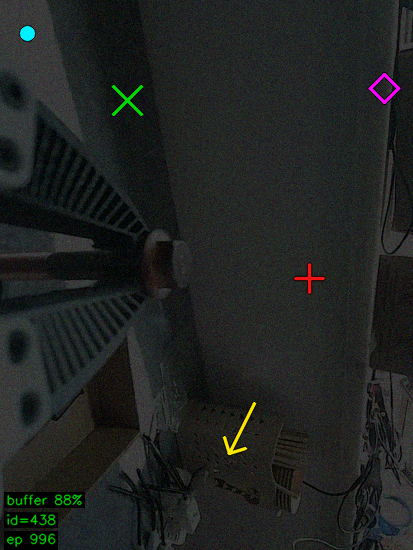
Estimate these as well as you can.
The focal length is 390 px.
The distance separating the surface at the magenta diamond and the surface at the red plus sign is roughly 23.7 cm.
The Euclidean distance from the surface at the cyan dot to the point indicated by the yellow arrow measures 56.0 cm.
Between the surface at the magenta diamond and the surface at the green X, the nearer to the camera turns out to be the surface at the magenta diamond.
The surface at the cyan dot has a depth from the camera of 31.1 cm.
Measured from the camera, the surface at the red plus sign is 51.3 cm away.
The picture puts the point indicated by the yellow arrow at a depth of 57.7 cm.
